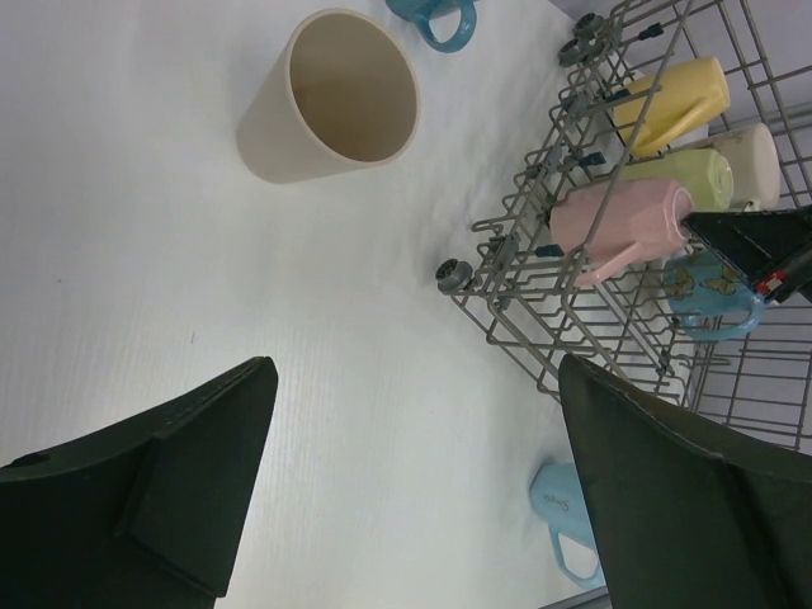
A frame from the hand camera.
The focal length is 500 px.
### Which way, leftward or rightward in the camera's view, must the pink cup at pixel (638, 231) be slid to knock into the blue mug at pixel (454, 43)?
leftward

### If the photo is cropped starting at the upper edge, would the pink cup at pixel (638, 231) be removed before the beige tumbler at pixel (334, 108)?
no

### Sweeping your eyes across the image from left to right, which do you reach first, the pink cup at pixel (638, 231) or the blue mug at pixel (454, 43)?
the blue mug

